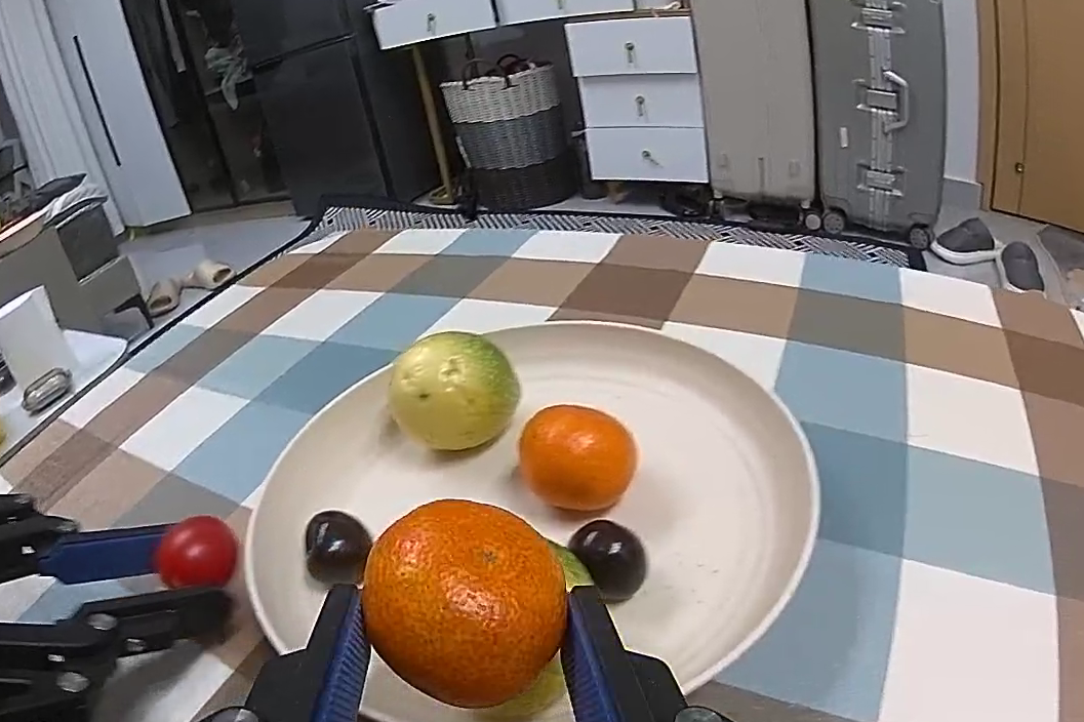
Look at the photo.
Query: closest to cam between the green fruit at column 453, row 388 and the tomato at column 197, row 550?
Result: Pretty sure it's the tomato.
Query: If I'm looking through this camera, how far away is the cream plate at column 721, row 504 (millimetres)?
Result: Looks like 227 millimetres.
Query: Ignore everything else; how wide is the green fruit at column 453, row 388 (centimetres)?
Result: My estimate is 5.6 centimetres.
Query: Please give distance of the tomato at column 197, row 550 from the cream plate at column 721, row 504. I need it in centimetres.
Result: About 19.2 centimetres.
